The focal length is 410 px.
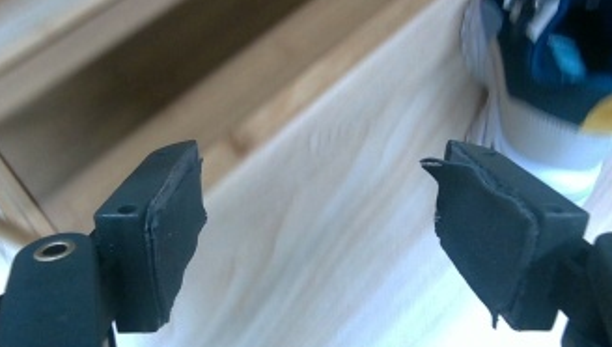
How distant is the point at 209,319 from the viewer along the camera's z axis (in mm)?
249

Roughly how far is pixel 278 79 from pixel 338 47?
2.31 inches

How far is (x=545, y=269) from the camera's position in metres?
0.077

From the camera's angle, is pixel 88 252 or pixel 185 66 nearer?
pixel 88 252

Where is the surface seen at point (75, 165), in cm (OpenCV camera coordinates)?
(-17.0, -0.6, 29.1)

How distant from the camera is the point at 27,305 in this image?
5.8 centimetres

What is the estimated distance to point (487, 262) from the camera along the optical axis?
0.289ft

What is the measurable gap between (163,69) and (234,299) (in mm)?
196

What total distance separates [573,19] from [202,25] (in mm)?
278

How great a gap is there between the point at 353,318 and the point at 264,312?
56 mm

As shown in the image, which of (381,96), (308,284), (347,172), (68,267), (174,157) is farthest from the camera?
(381,96)

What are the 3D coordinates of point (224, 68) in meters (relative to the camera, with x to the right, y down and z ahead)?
(-0.067, -0.087, 0.332)

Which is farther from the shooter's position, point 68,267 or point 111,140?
point 111,140

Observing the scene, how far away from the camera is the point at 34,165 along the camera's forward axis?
29.1 cm

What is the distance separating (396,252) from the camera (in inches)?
10.57

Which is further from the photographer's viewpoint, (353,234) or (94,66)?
(94,66)

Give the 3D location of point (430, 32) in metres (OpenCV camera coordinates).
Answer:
(0.107, -0.122, 0.354)

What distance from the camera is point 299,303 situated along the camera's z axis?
254 millimetres

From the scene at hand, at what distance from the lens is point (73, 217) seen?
0.271 metres

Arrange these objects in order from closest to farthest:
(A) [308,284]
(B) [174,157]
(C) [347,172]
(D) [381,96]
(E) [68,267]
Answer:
(E) [68,267] < (B) [174,157] < (A) [308,284] < (C) [347,172] < (D) [381,96]

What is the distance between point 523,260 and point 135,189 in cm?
7.8

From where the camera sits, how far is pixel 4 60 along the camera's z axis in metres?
0.333

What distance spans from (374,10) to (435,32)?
0.187 ft
